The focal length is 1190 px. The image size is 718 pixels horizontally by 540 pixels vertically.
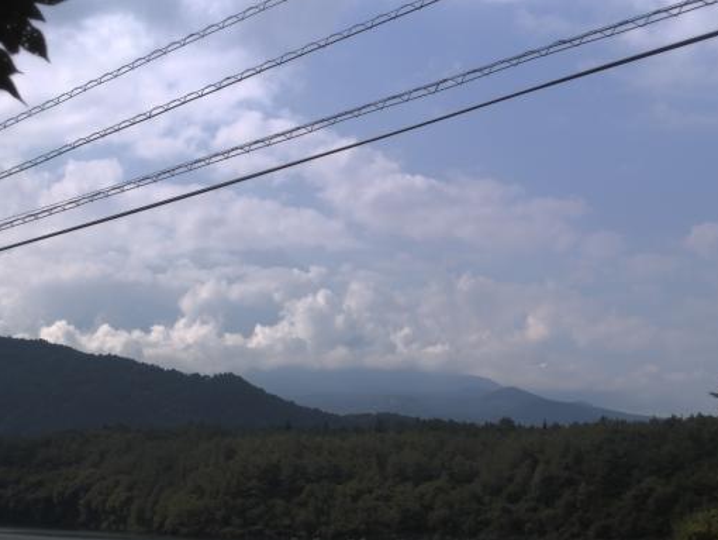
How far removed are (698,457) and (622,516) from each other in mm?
6024

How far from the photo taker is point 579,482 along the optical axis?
7838cm

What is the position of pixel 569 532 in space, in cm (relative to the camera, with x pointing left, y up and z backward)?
(-1362, -1696, -7702)

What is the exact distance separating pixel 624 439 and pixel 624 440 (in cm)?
39

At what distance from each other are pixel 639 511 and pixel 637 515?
51 cm

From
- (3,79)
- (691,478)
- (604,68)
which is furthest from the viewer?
(691,478)

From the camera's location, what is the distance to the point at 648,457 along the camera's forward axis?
75669 millimetres

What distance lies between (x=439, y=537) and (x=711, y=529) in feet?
163

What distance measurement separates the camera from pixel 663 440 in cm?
7771

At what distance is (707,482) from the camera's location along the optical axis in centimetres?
6901

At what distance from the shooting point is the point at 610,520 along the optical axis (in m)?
74.9

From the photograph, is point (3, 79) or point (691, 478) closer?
point (3, 79)

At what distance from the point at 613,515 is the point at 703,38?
69289mm

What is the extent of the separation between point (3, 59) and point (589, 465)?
77.5 m

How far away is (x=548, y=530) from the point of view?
78.1 meters

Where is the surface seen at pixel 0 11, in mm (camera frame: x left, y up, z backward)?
(1504, 1082, -4965)

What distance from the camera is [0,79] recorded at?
5.01 m

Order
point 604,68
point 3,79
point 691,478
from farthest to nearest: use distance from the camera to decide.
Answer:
1. point 691,478
2. point 604,68
3. point 3,79

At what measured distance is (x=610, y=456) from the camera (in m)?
78.1

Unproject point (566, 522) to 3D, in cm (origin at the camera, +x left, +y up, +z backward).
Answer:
(-1355, -1645, -7765)

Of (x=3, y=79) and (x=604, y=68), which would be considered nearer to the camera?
(x=3, y=79)

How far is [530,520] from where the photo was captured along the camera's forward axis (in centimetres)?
7954
